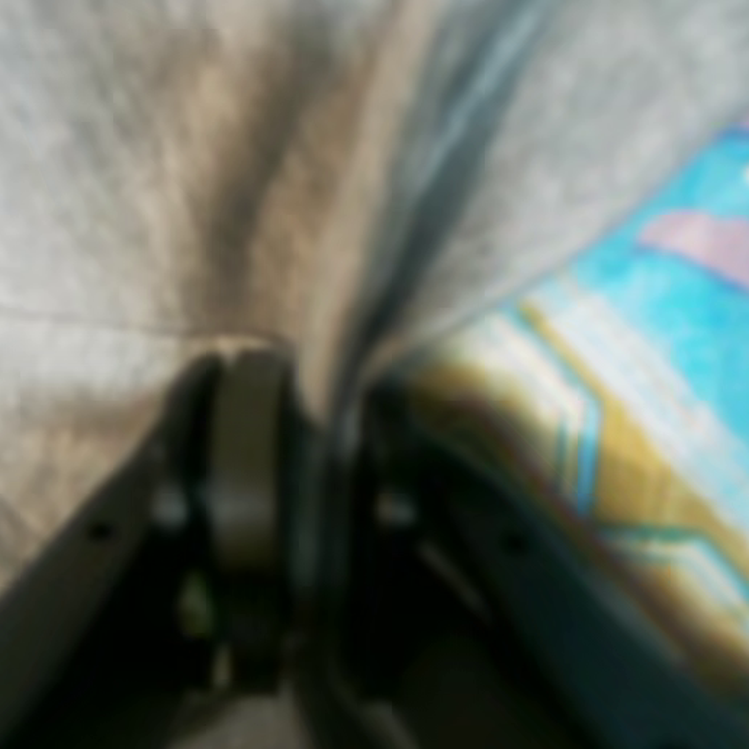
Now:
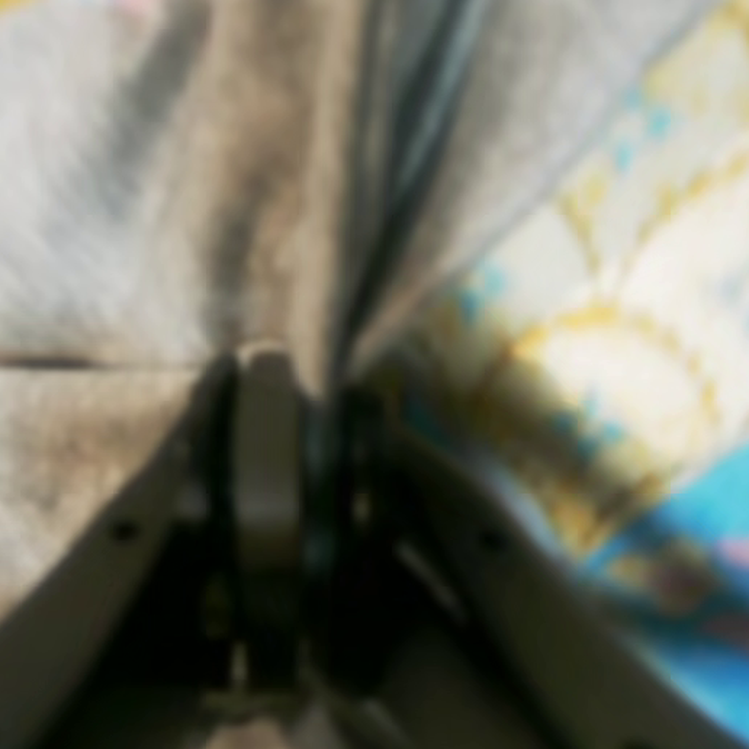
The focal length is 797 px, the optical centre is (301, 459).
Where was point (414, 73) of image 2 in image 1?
moved
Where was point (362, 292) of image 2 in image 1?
moved
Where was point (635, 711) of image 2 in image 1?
on the gripper
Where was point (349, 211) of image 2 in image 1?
moved
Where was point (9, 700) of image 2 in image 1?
on the gripper
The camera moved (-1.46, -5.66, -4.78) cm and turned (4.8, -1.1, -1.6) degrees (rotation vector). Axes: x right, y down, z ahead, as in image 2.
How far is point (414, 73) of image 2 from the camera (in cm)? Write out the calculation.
Same point in image 1: it moved, so can't triangulate
Depth ≈ 10.3 cm
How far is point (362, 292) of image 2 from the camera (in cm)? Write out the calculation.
Same point in image 1: it moved, so can't triangulate
Depth ≈ 11.4 cm
